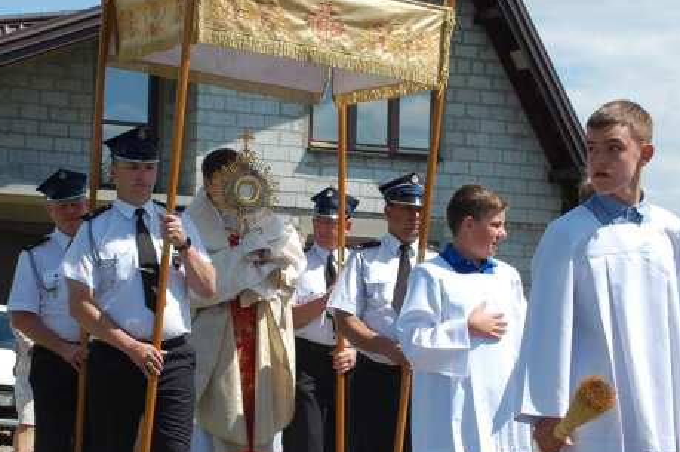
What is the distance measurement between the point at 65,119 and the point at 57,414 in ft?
60.1

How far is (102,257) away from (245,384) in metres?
1.36

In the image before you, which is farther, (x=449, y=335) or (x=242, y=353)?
(x=242, y=353)

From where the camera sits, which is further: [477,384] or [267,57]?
[267,57]

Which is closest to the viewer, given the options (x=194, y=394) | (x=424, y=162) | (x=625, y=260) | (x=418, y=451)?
(x=625, y=260)

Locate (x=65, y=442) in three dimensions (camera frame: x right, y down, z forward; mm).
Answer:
(-1509, 1191, 9877)

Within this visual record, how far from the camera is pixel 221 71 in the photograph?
11.6m

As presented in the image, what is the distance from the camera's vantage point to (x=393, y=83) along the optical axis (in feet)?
37.0

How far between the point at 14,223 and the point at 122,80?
280 cm

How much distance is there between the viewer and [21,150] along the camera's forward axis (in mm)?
27426

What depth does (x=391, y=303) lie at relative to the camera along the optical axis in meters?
9.65

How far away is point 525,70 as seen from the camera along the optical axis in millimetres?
28152

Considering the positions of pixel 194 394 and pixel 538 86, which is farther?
pixel 538 86

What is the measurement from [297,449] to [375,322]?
4.15 feet

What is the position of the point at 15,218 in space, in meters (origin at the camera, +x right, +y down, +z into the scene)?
(-5.07, -0.11, 28.18)

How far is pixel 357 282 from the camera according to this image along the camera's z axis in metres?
9.61

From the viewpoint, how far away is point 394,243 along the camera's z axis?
32.4 feet

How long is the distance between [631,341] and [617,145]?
69 centimetres

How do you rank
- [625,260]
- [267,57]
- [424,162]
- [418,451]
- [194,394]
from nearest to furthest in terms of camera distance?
[625,260] < [418,451] < [194,394] < [267,57] < [424,162]

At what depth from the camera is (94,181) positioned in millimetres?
10258

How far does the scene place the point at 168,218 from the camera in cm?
872

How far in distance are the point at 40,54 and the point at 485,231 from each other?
1917 cm

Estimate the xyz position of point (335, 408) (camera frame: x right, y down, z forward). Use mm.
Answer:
(-27, 1109, 10917)
